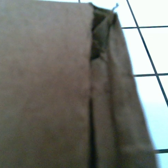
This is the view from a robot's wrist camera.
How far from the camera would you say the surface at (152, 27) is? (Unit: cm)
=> Approximately 25.9 cm
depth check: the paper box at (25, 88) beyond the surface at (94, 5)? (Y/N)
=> N
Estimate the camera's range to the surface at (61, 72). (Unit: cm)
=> Approximately 20.3 cm
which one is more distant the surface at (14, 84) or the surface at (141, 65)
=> The surface at (141, 65)
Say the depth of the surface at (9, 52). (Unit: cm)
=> Approximately 21.5 cm
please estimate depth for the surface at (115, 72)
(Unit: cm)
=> Approximately 20.5 cm
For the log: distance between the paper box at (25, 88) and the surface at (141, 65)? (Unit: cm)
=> Approximately 17.4 cm
